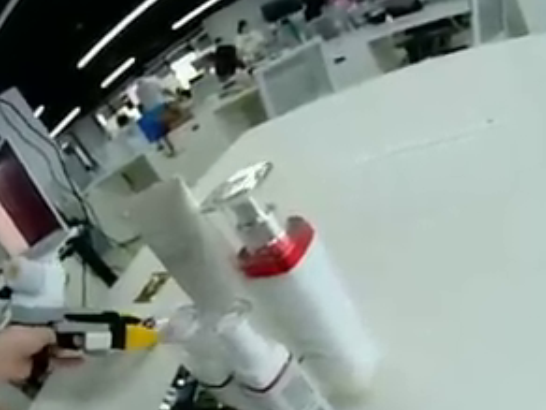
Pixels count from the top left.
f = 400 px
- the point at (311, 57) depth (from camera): 76.3 inches
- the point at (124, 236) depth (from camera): 146.2 inches
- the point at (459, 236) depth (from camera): 13.4 inches
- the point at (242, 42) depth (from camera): 212.1 inches
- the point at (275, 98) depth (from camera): 74.5 inches
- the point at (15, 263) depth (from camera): 14.5 inches
